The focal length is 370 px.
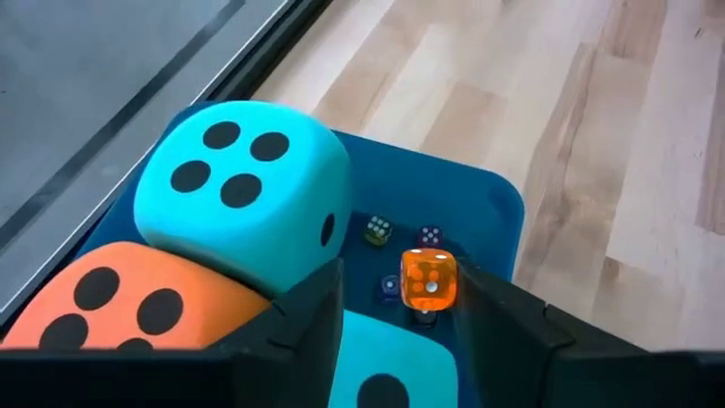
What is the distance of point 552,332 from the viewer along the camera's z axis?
0.207ft

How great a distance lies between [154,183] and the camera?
0.514 feet

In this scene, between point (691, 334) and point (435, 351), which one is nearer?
point (435, 351)

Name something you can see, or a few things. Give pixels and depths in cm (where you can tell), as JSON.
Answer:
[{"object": "blue tray", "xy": [499, 210], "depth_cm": 17.8}, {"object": "small clear orange die", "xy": [429, 281]}]

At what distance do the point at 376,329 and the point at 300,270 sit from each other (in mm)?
53

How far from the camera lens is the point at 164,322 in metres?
0.131

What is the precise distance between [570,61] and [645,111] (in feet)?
0.218

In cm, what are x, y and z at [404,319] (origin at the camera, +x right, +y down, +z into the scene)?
(2.2, 6.2, 20.3)

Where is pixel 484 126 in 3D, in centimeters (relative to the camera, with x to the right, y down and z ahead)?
(8.6, -5.9, 26.6)

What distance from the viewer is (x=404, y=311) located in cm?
20.5

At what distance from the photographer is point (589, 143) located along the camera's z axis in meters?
0.254

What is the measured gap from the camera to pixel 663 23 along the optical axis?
0.303 meters

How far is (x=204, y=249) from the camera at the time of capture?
0.474 ft

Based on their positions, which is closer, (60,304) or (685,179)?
(60,304)

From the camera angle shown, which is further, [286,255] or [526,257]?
[526,257]

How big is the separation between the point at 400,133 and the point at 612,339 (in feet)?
0.726

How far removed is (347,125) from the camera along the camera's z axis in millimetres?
275

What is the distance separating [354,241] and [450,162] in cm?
8.3
